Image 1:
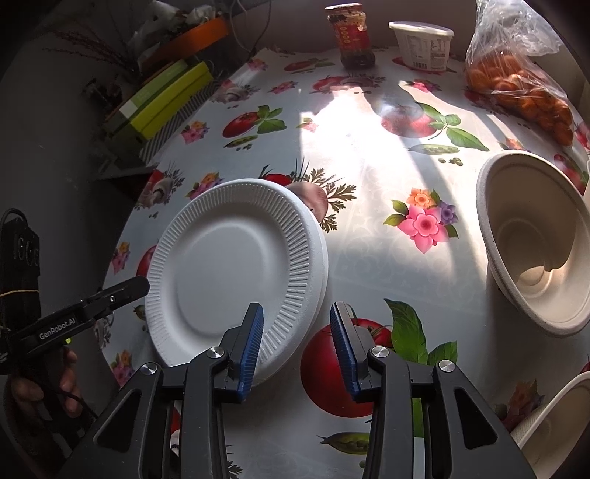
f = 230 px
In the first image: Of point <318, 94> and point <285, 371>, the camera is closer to point <285, 371>.
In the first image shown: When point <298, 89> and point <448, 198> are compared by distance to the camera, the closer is point <448, 198>.
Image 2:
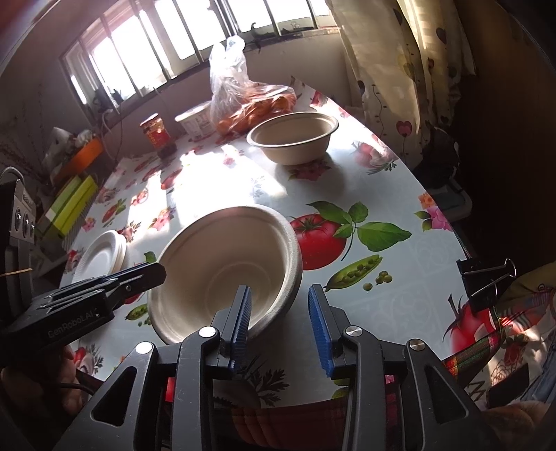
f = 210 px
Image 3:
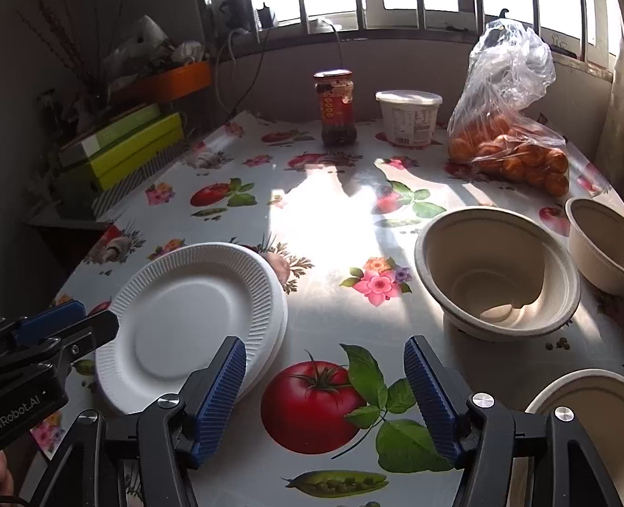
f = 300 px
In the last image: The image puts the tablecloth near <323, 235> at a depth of 0.310 metres.
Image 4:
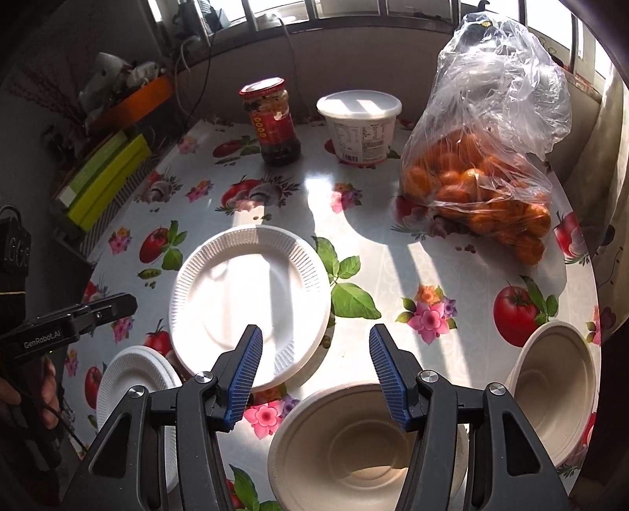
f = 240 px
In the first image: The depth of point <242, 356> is 0.078 metres.
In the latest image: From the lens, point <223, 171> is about 0.391 metres away.
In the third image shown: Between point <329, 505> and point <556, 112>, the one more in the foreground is point <329, 505>.
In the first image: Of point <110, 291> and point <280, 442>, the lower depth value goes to point <280, 442>.
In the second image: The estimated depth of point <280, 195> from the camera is 0.264 metres.
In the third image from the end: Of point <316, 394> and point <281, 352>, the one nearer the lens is point <316, 394>.
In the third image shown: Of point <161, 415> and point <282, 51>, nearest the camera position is point <161, 415>.
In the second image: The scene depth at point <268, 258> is 0.176 metres.
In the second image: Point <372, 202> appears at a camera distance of 0.214 metres.
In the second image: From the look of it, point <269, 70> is 0.563 metres from the camera.
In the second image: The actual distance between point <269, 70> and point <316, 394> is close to 0.805 metres.
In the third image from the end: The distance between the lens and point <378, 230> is 0.189 metres.
